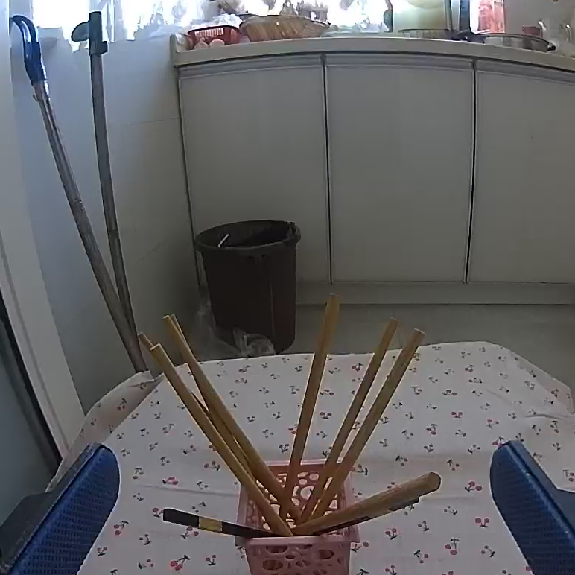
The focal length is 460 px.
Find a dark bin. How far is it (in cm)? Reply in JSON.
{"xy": [246, 259], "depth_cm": 101.3}
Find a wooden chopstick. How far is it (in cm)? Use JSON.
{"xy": [325, 491], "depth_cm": 29.5}
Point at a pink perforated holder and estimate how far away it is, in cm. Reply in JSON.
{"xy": [296, 571], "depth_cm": 27.8}
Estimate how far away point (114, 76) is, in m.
0.772
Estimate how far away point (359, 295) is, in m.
1.352
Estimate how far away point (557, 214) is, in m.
1.179
